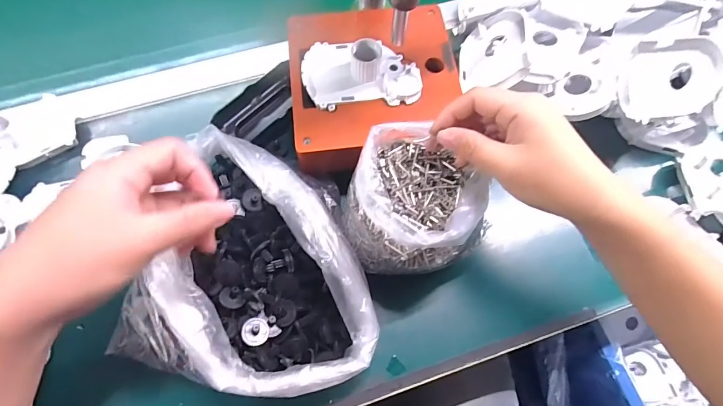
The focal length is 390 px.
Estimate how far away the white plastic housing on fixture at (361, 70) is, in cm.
33.6
